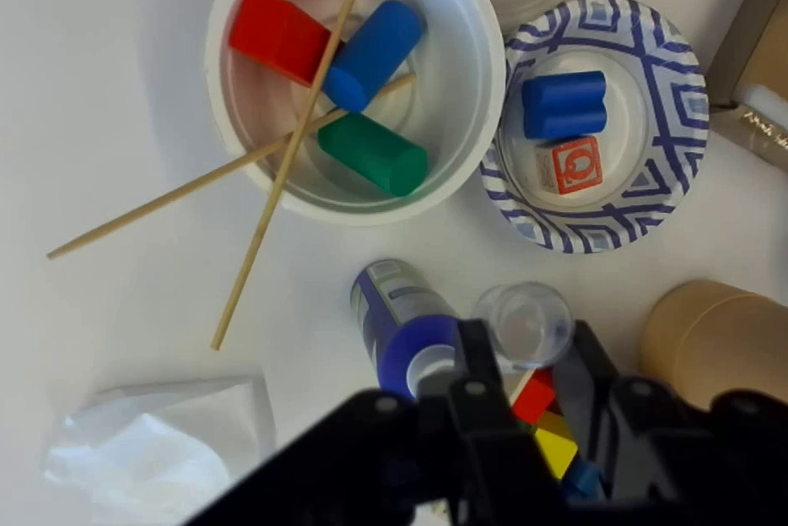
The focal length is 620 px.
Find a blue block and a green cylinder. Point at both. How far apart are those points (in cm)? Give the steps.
Blue block: pixel (371, 56), depth ~ 33.5 cm
Green cylinder: pixel (371, 149), depth ~ 33.7 cm
Gap in the image plane ~ 5.0 cm
Depth gap = 33.7 - 33.5 = 0.2 cm
Distance = sqrt(gap in the image plane**2 + depth gap**2) = sqrt(5.0**2 + 0.2**2) = 5.0 cm
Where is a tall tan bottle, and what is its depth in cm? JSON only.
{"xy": [727, 341], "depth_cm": 38.6}
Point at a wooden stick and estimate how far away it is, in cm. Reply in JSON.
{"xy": [255, 155], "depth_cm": 31.8}
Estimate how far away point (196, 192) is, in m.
0.378
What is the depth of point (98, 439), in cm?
36.5
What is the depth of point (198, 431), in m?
0.374
